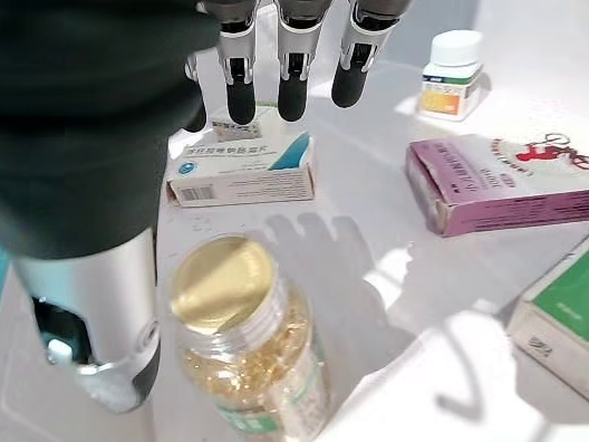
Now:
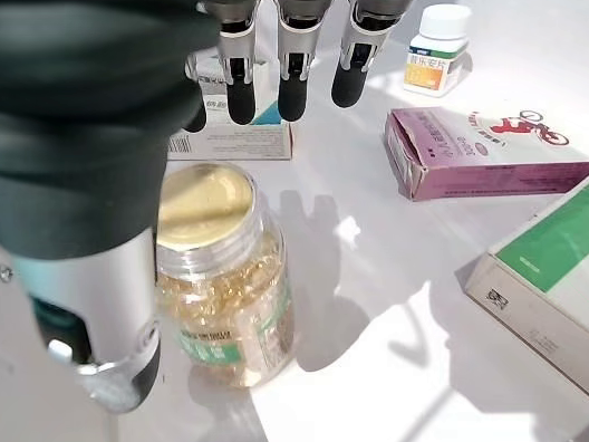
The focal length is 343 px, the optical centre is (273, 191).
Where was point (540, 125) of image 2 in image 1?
[568, 149]
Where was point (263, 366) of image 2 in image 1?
[302, 432]
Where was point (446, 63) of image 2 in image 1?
[462, 88]
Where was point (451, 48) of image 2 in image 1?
[465, 74]
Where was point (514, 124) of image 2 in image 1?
[540, 150]
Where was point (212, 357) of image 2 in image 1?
[249, 427]
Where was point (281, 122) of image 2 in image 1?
[299, 163]
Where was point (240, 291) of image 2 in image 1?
[271, 364]
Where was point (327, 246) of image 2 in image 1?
[356, 292]
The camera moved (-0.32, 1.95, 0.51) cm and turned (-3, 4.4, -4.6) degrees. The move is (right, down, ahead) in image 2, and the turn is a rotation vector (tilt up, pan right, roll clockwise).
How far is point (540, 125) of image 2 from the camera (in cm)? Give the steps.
Match in image 1: (568, 149)
Lens distortion: small
With the camera's turn undone = (568, 149) rotated by (3, -4.4, 4.6) degrees = (529, 155)
Disparity in y = 155 − 125 = 30 px
Pixels from centre = 155 − 191 = -36 px
Depth = (focal length × move down − pixels from centre × move ahead) / disparity = (343 × 1.95 − (-36) × 0.51) / 30 = (668.85 − (-18.36)) / 30 = 687.21 / 30 = 22.9 cm
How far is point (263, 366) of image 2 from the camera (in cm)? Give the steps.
Match in image 1: (302, 432)
Lens distortion: small
With the camera's turn undone = (302, 432) rotated by (3, -4.4, 4.6) degrees = (257, 406)
Disparity in y = 406 − 366 = 40 px
Pixels from centre = 406 − 191 = 215 px
Depth = (focal length × move down − pixels from centre × move ahead) / disparity = (343 × 1.95 − 215 × 0.51) / 40 = (668.85 − 109.65) / 40 = 559.2 / 40 = 14.0 cm
